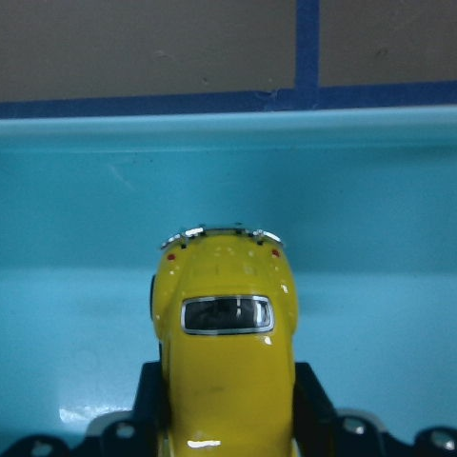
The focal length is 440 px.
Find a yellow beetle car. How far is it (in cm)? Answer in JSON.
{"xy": [224, 295], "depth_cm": 12.8}
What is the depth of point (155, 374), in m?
0.145
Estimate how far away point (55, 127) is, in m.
0.111
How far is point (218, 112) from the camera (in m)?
0.202
